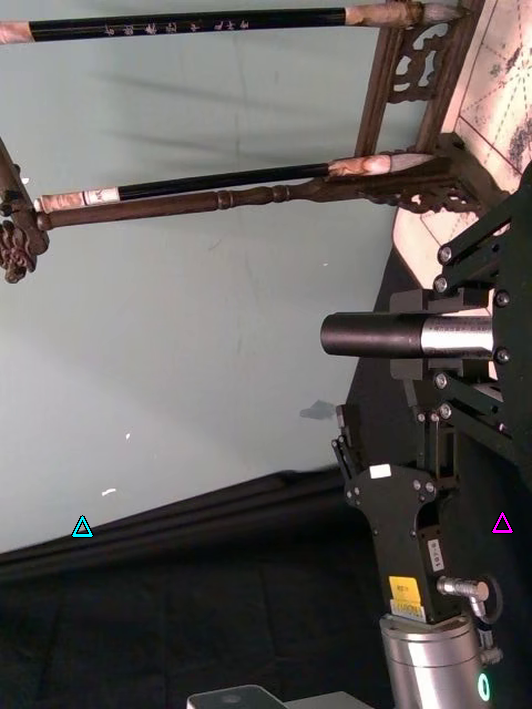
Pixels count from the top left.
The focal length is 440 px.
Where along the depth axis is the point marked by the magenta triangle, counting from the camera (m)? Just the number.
0.373
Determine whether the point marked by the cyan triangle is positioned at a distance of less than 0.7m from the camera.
no
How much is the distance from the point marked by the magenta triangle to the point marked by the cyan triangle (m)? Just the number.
0.786
